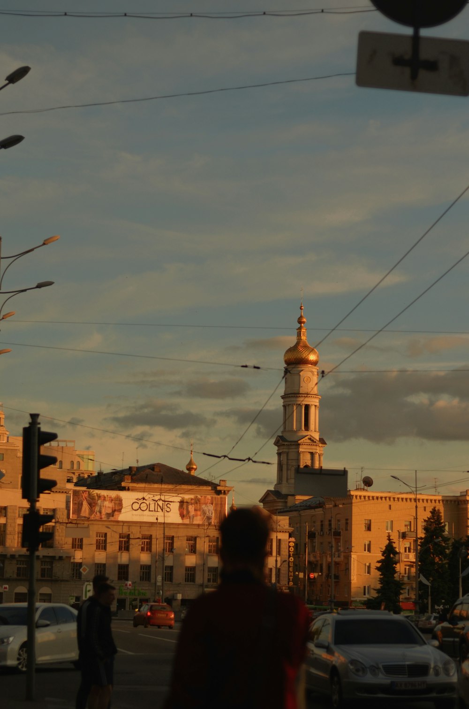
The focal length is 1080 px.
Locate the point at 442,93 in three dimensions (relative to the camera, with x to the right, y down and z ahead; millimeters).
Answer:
(1291, -1617, 6727)

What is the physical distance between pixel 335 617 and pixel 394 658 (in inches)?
68.3

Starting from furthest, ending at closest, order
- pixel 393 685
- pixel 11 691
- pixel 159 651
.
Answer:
1. pixel 159 651
2. pixel 11 691
3. pixel 393 685

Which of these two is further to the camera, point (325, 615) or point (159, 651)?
point (159, 651)

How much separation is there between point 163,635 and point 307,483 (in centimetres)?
1350

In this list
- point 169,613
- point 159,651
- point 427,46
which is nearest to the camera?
point 427,46

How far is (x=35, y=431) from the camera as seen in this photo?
15086 millimetres

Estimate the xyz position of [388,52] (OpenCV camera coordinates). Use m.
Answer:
(0.95, -1.86, 6.70)

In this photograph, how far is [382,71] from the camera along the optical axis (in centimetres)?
669

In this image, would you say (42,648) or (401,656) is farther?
(42,648)

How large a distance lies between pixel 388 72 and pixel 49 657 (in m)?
17.2

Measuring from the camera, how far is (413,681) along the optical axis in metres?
14.4

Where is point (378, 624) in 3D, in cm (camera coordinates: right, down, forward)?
(212, 396, 1594)

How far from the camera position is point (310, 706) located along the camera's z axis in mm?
15461

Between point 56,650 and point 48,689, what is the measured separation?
3.62 metres

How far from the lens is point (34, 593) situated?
15.2 meters

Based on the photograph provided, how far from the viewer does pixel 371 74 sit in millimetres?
6672

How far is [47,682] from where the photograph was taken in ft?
62.7

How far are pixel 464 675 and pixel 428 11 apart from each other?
9.84 meters

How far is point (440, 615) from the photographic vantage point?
22.4 meters

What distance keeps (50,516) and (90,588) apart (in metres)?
40.7

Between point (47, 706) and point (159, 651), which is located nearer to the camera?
point (47, 706)

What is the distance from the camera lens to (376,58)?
670 cm
